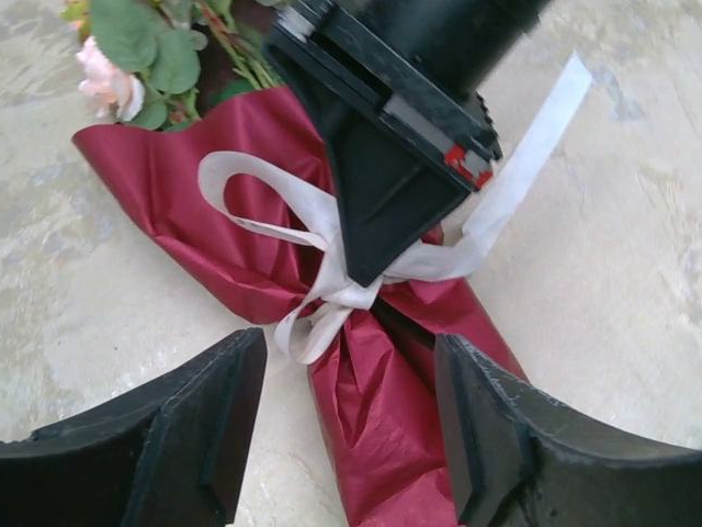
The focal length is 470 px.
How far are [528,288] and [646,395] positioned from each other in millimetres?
104

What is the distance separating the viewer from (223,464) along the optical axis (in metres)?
0.109

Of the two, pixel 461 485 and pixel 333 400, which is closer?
pixel 461 485

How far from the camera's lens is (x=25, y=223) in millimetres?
329

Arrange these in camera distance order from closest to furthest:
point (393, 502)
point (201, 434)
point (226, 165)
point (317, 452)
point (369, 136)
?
point (201, 434)
point (369, 136)
point (393, 502)
point (226, 165)
point (317, 452)

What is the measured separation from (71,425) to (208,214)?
221 millimetres

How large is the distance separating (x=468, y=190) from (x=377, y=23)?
0.071 m

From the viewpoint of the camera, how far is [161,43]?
31.8 cm

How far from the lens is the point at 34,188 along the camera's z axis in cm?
33.8

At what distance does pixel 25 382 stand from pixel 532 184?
0.365 metres

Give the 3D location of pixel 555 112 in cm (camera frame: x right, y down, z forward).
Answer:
(16.5, -12.1, 37.2)

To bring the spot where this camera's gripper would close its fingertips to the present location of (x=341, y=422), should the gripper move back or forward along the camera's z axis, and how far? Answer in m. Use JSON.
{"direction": "forward", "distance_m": 0.091}

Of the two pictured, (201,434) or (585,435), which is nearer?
(585,435)

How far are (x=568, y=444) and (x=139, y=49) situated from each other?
0.341 metres

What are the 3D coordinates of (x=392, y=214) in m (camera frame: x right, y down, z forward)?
(0.019, -0.022, 0.216)

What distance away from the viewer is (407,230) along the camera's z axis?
217 millimetres

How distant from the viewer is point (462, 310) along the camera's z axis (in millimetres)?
257

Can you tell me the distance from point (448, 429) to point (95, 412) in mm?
83

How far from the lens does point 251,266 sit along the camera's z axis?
0.276m

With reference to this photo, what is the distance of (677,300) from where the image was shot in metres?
0.326

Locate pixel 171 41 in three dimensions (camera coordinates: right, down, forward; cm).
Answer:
(-11.9, -14.7, 31.8)

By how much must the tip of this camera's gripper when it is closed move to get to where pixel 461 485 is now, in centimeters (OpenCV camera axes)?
(2.6, 2.6, -4.1)

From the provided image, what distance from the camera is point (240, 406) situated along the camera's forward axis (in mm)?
124

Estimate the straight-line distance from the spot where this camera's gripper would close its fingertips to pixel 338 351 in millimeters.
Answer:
110

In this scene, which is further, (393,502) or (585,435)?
(393,502)

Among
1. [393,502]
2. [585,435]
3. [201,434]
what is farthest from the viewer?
[393,502]

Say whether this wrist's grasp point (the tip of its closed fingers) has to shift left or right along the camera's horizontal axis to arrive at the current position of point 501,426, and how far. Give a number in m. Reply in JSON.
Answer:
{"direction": "right", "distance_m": 0.025}
